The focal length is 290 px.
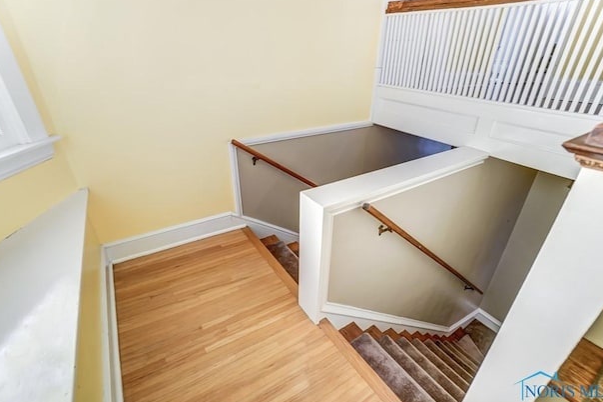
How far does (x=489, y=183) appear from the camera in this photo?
8.01 feet

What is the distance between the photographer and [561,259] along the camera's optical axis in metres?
0.78

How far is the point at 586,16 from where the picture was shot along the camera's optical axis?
1629 millimetres

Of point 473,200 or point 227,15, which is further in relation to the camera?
point 473,200

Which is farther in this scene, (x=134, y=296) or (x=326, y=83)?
(x=326, y=83)

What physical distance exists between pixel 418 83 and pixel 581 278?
7.15 feet

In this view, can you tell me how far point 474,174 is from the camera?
7.31 ft

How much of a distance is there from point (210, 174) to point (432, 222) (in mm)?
1757

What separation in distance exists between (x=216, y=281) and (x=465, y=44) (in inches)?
100

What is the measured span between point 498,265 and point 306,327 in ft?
9.35

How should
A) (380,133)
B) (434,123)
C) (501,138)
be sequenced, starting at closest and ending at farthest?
(501,138) → (434,123) → (380,133)

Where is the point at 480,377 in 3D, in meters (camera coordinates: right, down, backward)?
(0.69, 0.68, -1.09)

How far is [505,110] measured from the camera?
2034mm

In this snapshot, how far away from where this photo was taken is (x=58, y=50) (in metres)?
1.59

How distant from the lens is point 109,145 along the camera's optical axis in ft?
6.24

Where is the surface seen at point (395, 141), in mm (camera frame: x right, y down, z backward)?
(1122, -702, -3431)

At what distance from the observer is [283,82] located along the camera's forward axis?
7.61 feet

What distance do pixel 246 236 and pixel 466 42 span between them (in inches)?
91.1

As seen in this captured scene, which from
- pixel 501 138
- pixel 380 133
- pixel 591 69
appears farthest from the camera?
pixel 380 133

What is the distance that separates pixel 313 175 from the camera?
297cm

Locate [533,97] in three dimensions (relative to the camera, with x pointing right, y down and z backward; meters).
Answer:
(1.53, -0.68, -1.89)

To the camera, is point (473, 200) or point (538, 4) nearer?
point (538, 4)

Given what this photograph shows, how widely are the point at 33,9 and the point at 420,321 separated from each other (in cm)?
359
